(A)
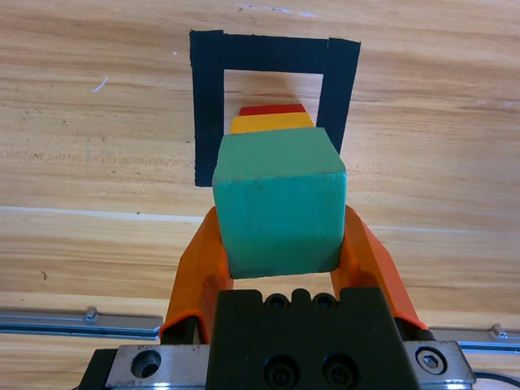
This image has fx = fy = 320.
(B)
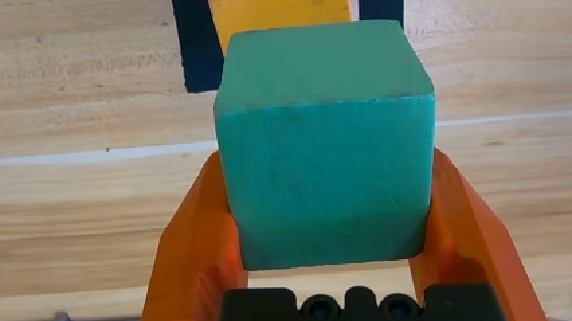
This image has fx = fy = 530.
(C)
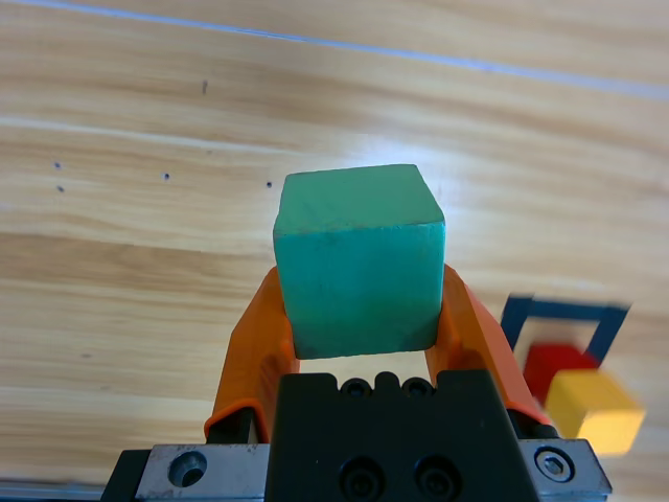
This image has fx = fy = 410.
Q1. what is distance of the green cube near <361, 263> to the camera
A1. 10.0 centimetres

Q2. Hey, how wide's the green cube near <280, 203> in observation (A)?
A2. 4.1 centimetres

